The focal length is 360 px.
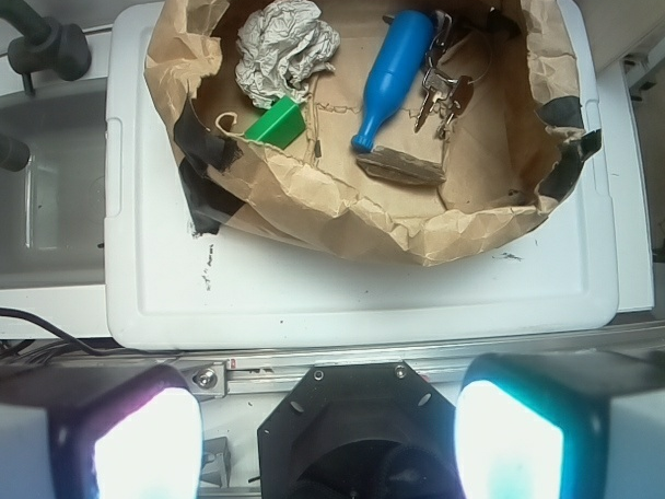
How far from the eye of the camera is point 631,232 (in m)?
0.299

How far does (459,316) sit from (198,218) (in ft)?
0.729

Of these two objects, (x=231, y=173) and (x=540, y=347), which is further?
(x=540, y=347)

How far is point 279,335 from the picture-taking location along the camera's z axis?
285 millimetres

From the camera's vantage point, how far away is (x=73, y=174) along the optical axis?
0.319 m

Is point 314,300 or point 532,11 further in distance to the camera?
point 314,300

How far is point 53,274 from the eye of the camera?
31.5 cm

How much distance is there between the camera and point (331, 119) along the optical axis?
0.979 feet

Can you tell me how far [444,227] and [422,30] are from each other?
0.189 m

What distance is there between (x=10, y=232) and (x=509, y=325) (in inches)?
18.23

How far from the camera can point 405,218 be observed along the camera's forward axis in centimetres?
29.3

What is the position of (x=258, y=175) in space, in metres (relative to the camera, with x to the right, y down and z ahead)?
(-0.036, -0.036, 0.175)

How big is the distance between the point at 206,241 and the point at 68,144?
0.570ft

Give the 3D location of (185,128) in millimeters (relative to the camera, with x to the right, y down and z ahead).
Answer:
(-73, -60, 175)

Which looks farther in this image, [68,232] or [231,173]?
[68,232]

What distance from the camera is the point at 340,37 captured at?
0.305 metres

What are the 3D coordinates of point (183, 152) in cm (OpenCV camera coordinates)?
(-7.8, -5.1, 18.7)

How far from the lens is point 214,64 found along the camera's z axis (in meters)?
0.195

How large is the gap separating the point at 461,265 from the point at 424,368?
0.087 meters

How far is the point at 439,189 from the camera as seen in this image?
294mm
